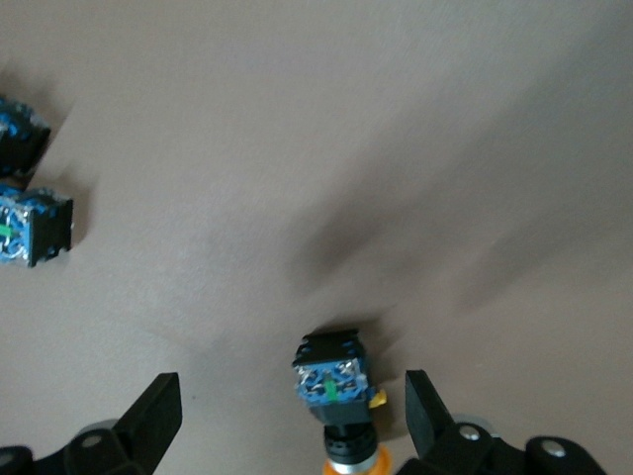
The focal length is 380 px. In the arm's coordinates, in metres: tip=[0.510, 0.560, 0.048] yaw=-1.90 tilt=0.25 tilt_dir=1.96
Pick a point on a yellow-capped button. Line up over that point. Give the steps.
Yellow-capped button: pixel (337, 392)
Going straight down, the gripper lands at: (316, 320)
Offset right in the picture ~ 0.015 m
Offset up in the picture ~ -0.023 m
Picture right, in the arm's axes = (cos(yaw), sin(yaw)) = (cos(-1.90), sin(-1.90)) = (-0.323, -0.946)
Picture up, in the arm's axes = (-sin(yaw), cos(yaw)) = (0.946, -0.323)
Move = offset right * picture right + offset up * picture up = 0.015 * (-0.323, -0.946) + (-0.023) * (0.946, -0.323) = (-0.027, -0.007) m
Target = tip + move = (0.510, 0.560) + (-0.027, -0.007) = (0.483, 0.553) m
Distance to move = sqrt((-0.027)**2 + (-0.007)**2) = 0.028 m
Already lined up (within 0.02 m)? 0.028 >= 0.02, so no
